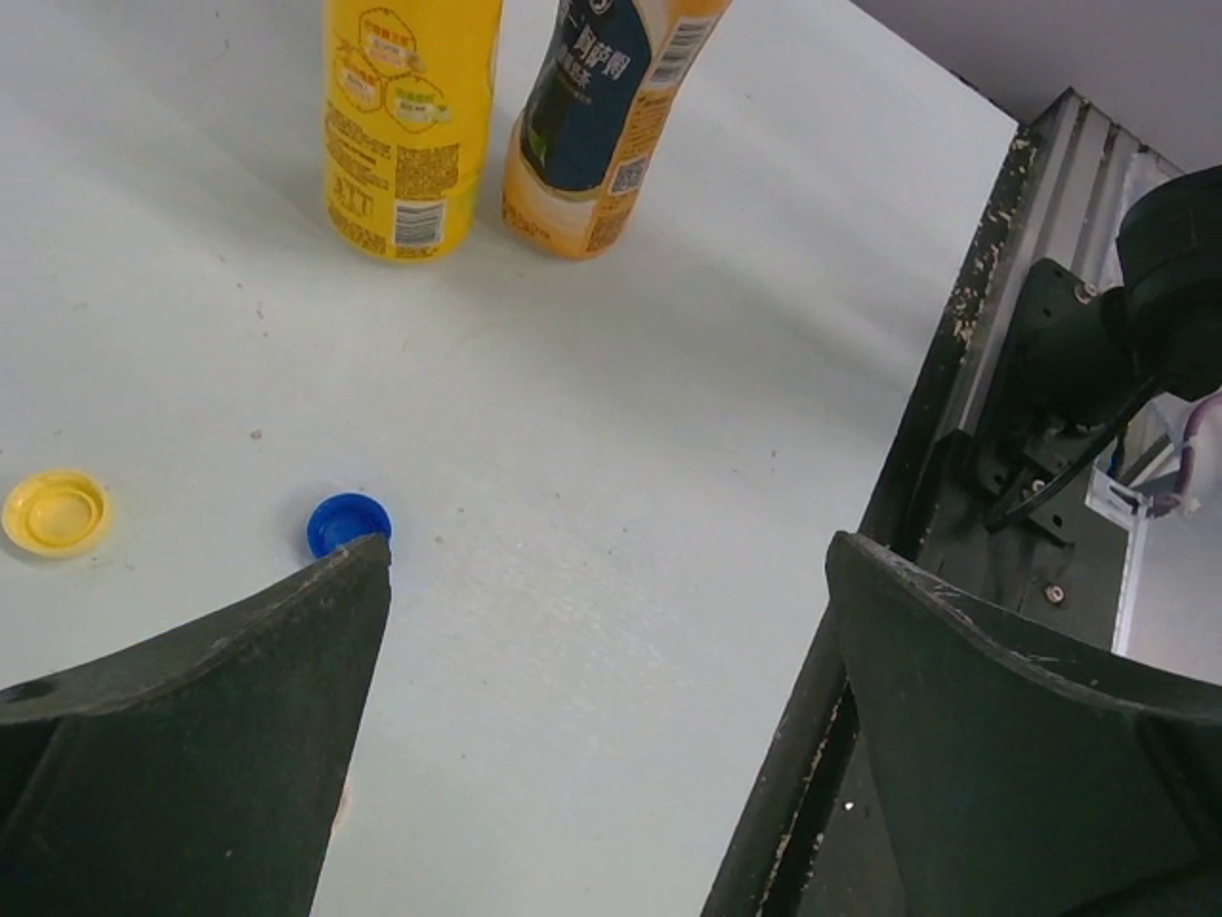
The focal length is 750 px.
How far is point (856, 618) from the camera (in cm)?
13.3
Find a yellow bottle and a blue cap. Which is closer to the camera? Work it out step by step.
Yellow bottle: at (409, 62), depth ~ 25.1 cm
Blue cap: at (346, 516), depth ~ 29.1 cm
Compare the depths: 25.1 < 29.1
Answer: yellow bottle
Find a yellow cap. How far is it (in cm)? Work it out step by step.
Position in the image: (58, 514)
Edges: (56, 470), (56, 556)
Size in pixels = 556 - 470 = 86 px
Actual size ~ 3.1 cm
Distance from the camera = focal length * actual size / size in pixels = 750 * 3.1 / 86 = 27.0 cm
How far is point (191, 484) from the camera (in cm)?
28.4
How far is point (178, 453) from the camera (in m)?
0.287
